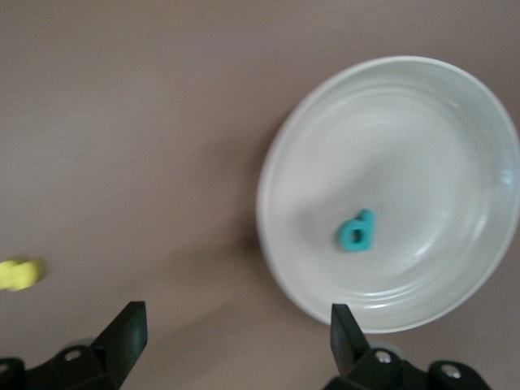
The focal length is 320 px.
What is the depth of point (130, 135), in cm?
21.4
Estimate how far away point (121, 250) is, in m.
0.227
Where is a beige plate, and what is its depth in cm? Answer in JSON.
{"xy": [285, 162], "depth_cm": 21.4}
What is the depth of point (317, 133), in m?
0.220
